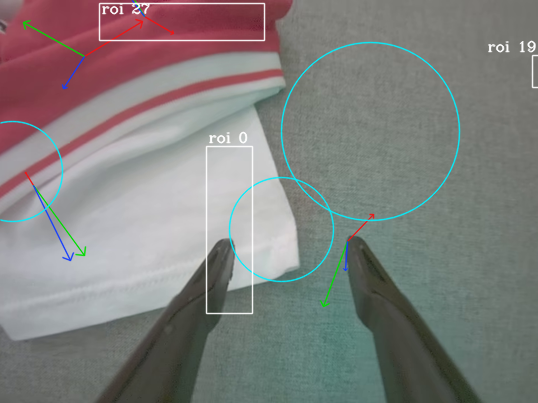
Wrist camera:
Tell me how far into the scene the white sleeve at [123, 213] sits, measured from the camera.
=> 5.0 inches
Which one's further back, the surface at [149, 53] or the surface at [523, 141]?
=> The surface at [523, 141]
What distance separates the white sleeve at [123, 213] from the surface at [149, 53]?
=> 2.6 inches
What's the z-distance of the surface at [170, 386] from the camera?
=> 2.3 inches
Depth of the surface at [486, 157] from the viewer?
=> 5.6 inches
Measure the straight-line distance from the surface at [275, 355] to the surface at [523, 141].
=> 7.0 inches
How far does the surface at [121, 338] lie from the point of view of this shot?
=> 4.7 inches
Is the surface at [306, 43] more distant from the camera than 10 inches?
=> No
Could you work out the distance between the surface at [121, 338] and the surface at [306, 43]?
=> 6.7 inches
